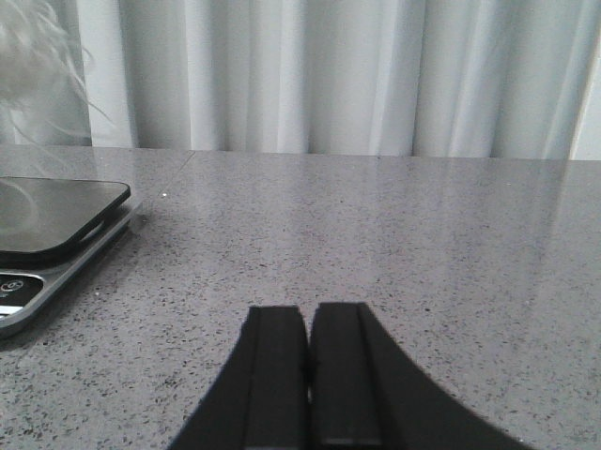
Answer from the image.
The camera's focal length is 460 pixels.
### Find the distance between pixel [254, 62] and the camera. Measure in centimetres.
67.2 cm.

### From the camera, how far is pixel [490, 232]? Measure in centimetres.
43.4 cm.

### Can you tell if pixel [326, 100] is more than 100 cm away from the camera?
No.

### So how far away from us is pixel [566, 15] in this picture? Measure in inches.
25.3 in.

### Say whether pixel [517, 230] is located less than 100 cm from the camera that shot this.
Yes.

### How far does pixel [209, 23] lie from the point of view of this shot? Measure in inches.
24.7 in.

